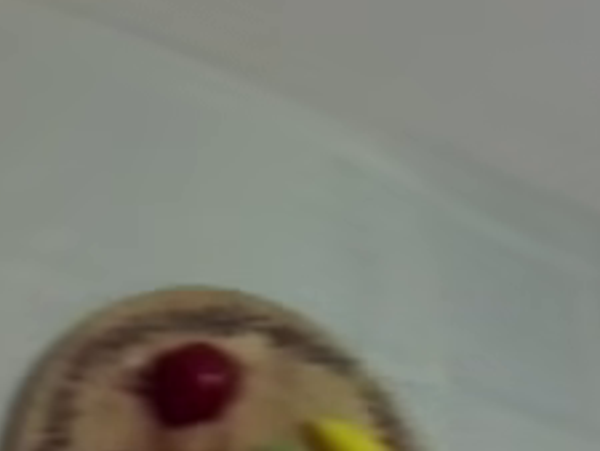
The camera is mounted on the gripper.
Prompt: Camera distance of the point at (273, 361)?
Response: The depth is 0.707 m.

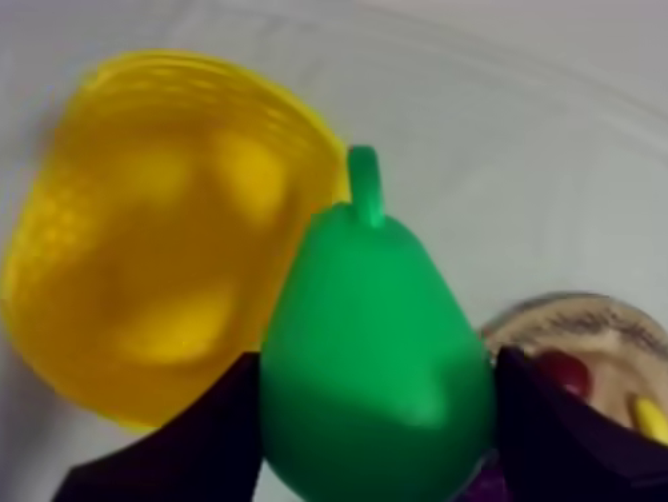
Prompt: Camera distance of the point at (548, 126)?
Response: The depth is 0.457 m.

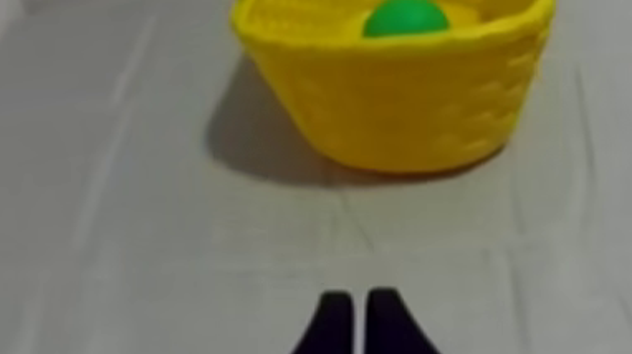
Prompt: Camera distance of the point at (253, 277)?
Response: The depth is 0.372 m.

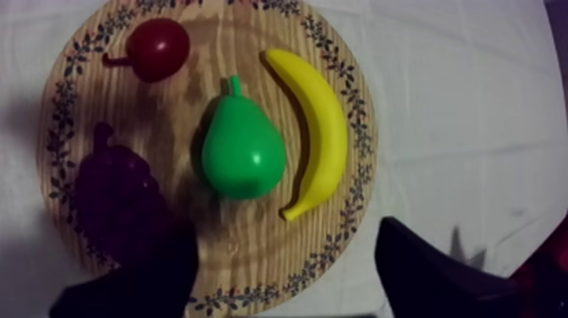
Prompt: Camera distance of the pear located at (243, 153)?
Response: The depth is 0.237 m.

